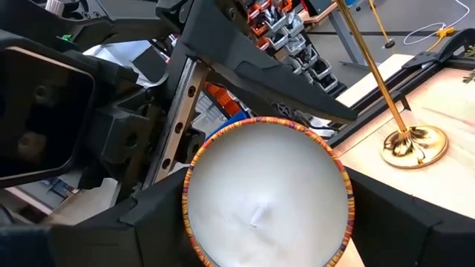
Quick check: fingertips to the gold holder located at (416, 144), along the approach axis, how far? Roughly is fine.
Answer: 153 mm along the approach axis.
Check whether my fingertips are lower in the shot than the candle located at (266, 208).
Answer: Nope.
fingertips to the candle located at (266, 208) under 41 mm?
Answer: yep
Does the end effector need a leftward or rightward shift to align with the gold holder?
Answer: Right, judging by the image.
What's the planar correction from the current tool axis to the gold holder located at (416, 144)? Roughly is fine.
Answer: Go 192 mm right and 49 mm down.
